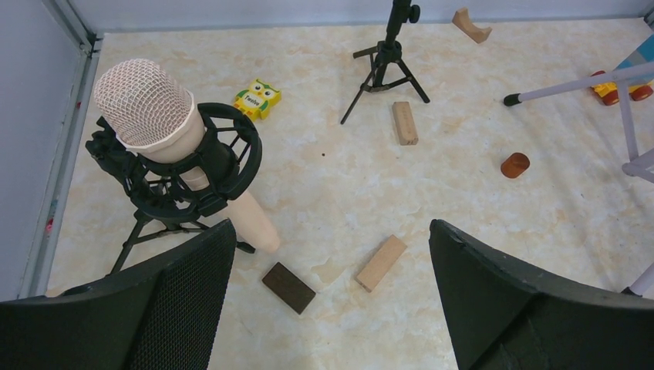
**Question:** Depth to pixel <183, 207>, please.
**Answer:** It's roughly 21.7 cm from the lens.

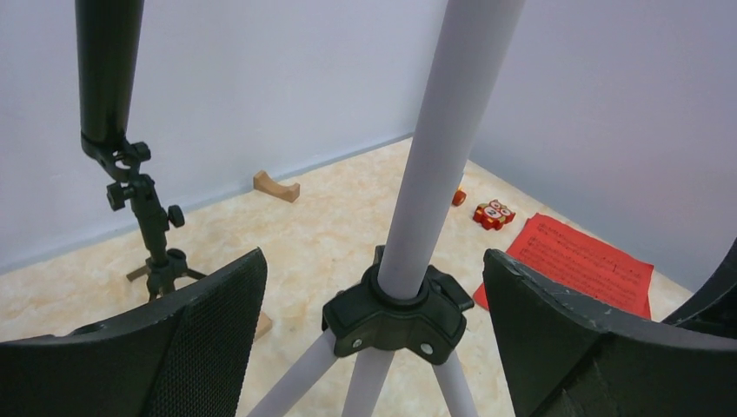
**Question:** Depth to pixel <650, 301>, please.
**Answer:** It's roughly 58.2 cm from the lens.

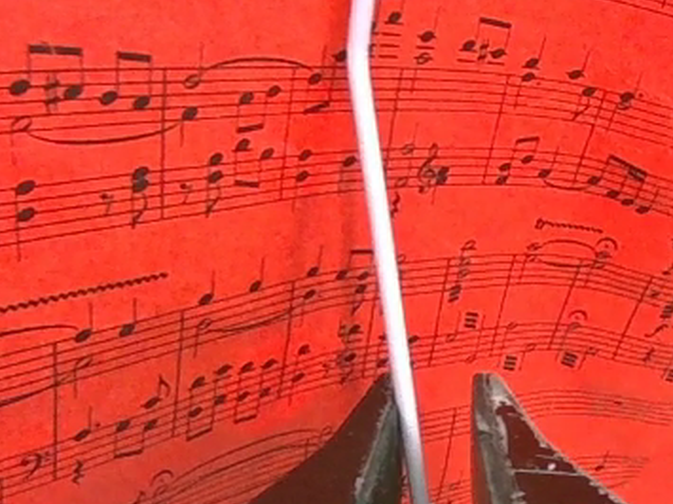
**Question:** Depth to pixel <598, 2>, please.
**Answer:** It's roughly 13.3 cm from the lens.

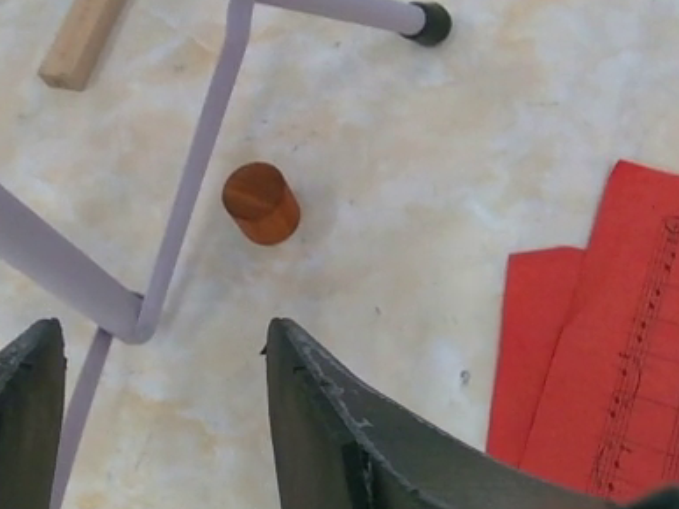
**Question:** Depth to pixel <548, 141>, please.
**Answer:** It's roughly 35.0 cm from the lens.

